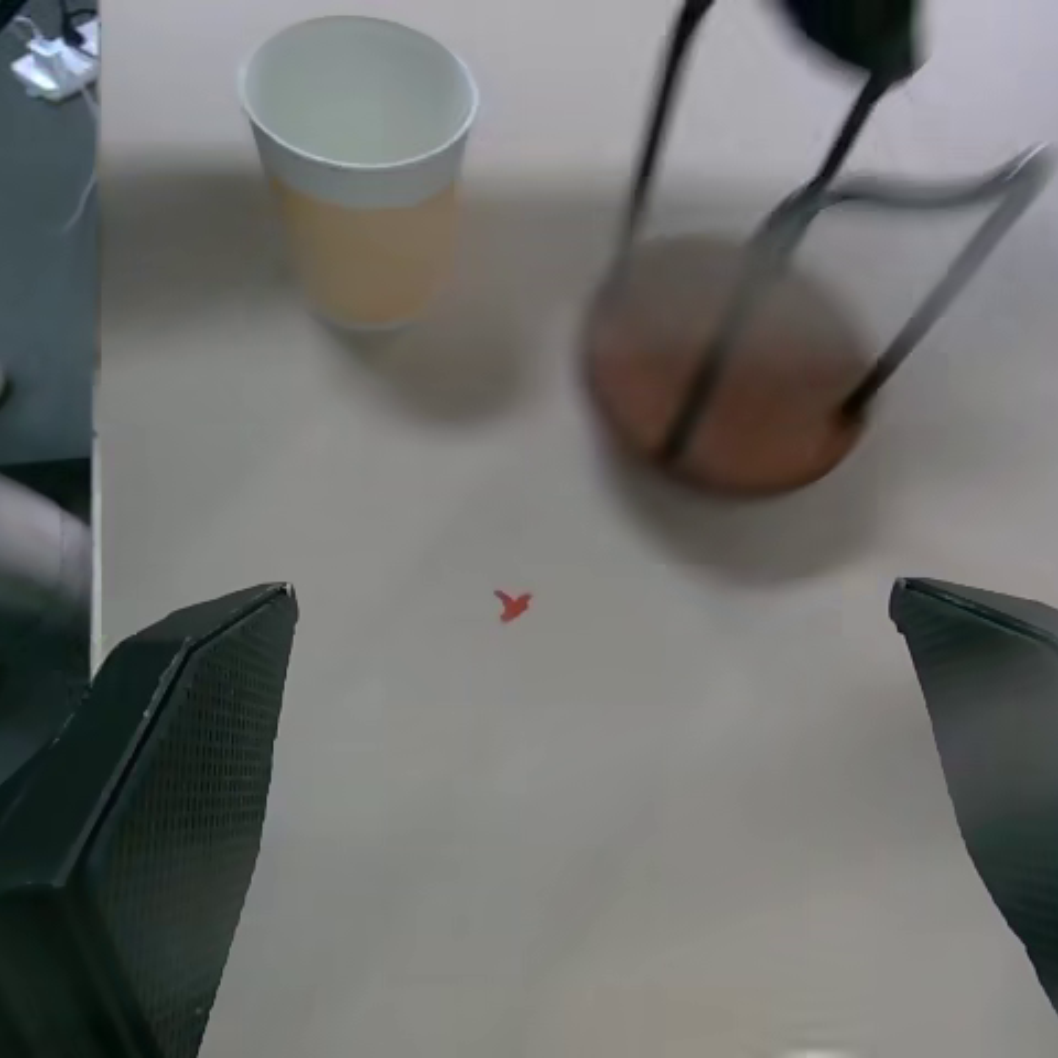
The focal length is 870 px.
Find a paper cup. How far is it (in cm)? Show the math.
Pixel: (360, 109)
Edge pixels: (277, 197), (466, 137)
Apparent size = √((466 − 277)² + (197 − 137)²) = 198 px
Actual size ≈ 6.4 cm
Distance = focal length × actual size ÷ apparent size = 870 × 6.4 ÷ 198 = 28.1 cm
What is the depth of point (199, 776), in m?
0.073
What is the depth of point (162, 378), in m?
0.316
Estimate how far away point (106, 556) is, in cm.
28.3
